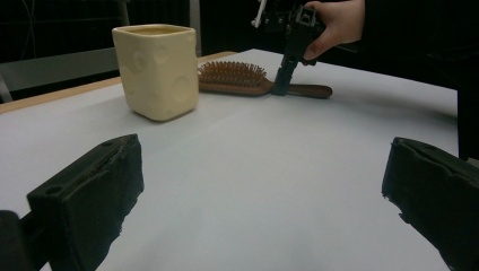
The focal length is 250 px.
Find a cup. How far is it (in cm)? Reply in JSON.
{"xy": [158, 70], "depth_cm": 28.6}
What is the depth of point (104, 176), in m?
0.068
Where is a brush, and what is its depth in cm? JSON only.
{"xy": [232, 76], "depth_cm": 41.0}
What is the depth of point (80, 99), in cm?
38.1
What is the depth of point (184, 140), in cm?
29.2
